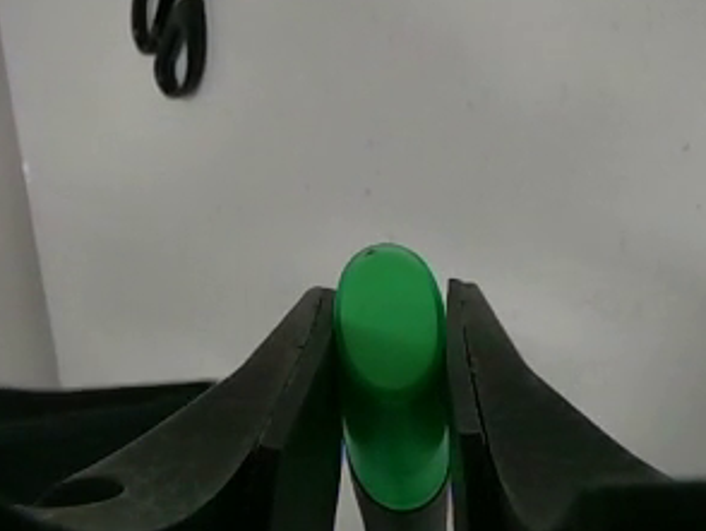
- Give me the depth of point <644, 443>. A rough figure will do.
- 28 centimeters
- What's the z-distance of point <697, 94> from the camera? A rough figure will do.
- 23 centimeters
- Work out whether point <668, 452> or point <411, 44> is the more distant one.
- Point <411, 44>
- Now find how far point <697, 94> is from point <668, 452>. A rough figure will do.
- 11 centimeters
- I want to know how far point <97, 157> is from the camera. A rough figure will do.
- 61 centimeters
- Work out how far point <690, 58> is from the camera's viewpoint. A rough figure will do.
- 23 centimeters
- What's the camera's distance to point <663, 424>? A rough figure will do.
- 27 centimeters
